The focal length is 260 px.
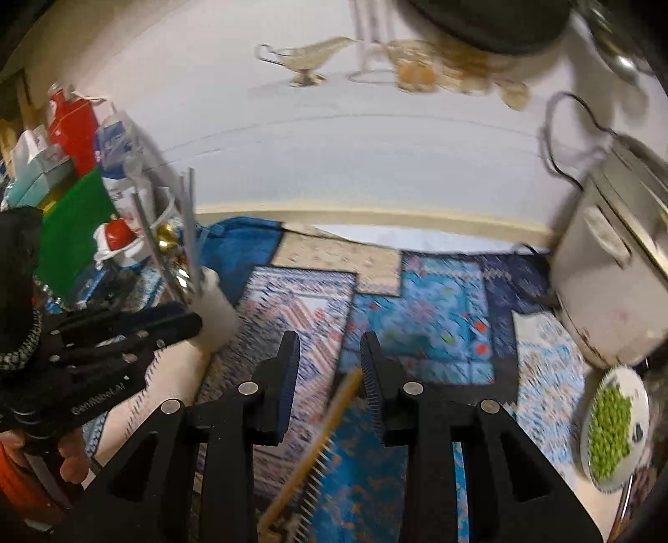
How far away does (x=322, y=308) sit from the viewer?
1.161ft

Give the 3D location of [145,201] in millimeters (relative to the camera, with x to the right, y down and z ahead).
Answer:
(-327, -135, 368)

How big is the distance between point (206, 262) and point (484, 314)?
1.565 feet

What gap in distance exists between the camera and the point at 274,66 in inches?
10.39

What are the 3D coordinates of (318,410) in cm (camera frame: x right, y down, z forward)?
(-0.8, 15.1, 26.3)

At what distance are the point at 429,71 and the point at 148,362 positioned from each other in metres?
0.396

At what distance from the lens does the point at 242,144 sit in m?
0.375

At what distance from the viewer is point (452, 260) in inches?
14.67

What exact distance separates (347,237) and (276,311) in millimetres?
167

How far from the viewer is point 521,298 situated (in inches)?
11.65

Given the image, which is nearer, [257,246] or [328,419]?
[328,419]

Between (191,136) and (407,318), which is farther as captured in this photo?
(191,136)

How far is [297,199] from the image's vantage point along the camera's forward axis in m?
0.444

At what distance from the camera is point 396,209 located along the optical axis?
0.408 meters

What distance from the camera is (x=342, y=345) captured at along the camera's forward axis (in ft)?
1.028

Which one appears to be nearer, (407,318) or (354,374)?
(354,374)

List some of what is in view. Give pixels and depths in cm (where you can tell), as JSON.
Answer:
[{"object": "patterned blue mat", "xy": [439, 317], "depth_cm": 31.5}, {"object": "white cup", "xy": [213, 304], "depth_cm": 28.9}, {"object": "red carton", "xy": [70, 121]}, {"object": "white cooker", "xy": [605, 275]}, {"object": "green board", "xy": [75, 233]}, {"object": "yellowish comb-like utensil", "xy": [317, 450], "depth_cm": 23.2}]

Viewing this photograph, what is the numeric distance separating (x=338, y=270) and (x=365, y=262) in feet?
0.142
